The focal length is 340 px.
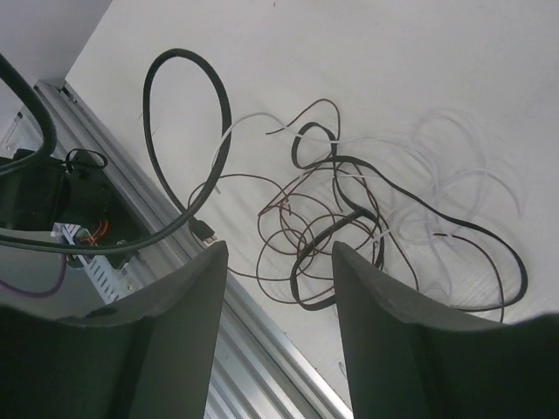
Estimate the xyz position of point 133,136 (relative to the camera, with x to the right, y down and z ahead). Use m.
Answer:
(-0.209, -0.110, 0.480)

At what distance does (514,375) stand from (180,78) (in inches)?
19.34

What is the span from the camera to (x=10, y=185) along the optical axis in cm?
34.9

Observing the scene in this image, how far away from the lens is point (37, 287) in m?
0.53

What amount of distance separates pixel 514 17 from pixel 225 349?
42.3 cm

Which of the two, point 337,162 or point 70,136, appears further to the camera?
point 70,136

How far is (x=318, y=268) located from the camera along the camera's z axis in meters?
0.34

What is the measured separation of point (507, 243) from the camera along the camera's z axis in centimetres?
27.5

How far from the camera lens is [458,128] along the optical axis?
304 mm

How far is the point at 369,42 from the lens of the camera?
0.35m

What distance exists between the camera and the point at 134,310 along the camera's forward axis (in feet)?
0.25

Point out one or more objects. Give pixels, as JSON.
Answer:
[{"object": "thin white cable", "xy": [454, 179]}]

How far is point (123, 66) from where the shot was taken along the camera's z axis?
512mm

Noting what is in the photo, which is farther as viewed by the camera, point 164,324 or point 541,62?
point 541,62

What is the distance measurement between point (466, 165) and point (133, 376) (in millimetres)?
312

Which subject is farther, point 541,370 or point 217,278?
point 217,278

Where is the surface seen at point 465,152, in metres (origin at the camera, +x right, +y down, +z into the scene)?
(0.163, -0.054, 0.298)

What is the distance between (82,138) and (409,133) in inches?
18.75
